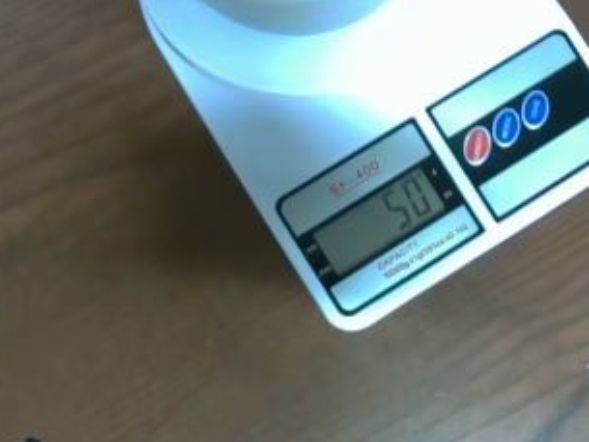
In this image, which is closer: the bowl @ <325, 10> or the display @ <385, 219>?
bowl
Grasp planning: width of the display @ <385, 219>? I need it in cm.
2.0
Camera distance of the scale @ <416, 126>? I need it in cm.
25.6
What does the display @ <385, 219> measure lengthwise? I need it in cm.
5.1
